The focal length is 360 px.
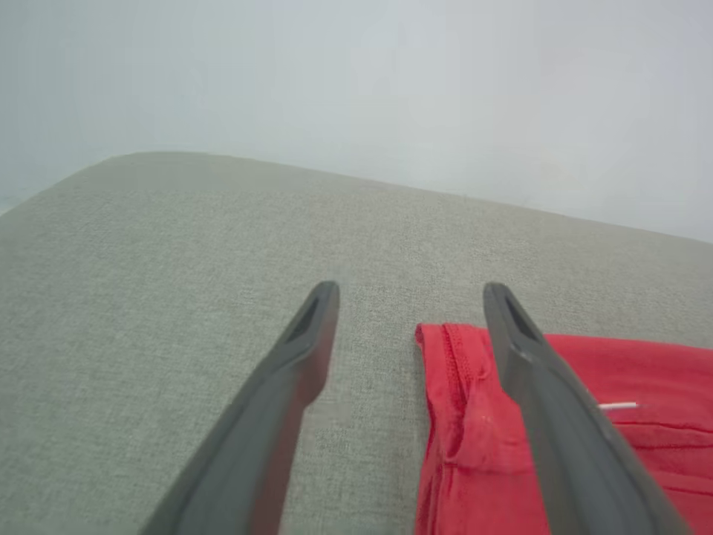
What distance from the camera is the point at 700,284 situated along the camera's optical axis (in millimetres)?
299

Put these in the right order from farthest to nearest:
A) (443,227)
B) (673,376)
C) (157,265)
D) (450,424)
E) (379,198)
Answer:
(379,198)
(443,227)
(157,265)
(673,376)
(450,424)

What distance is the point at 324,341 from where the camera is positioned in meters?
0.092

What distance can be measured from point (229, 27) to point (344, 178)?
290 millimetres

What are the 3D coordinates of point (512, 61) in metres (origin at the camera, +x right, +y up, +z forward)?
(0.215, 0.286, 0.480)

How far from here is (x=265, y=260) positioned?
26.8 cm

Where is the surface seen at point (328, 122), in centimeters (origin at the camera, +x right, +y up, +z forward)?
(-4.0, 22.0, 56.1)

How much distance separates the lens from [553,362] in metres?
0.070

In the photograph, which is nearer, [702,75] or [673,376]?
[673,376]

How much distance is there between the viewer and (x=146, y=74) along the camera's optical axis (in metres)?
0.554

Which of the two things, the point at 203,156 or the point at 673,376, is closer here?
the point at 673,376

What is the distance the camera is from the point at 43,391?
18.5cm

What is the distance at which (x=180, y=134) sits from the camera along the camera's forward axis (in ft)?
1.967

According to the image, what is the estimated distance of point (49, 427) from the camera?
0.172 m

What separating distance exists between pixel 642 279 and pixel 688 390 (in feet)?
0.463

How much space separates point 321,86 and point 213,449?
55.5 cm

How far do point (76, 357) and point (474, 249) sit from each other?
278 millimetres

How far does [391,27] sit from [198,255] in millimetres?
409

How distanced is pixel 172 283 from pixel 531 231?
31.5 centimetres

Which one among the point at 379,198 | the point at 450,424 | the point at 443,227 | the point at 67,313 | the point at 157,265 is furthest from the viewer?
the point at 379,198

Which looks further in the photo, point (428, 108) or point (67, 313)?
point (428, 108)

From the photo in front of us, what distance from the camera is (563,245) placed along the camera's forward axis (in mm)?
329

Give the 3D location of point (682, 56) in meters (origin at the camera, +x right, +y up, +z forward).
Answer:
(0.447, 0.294, 0.439)
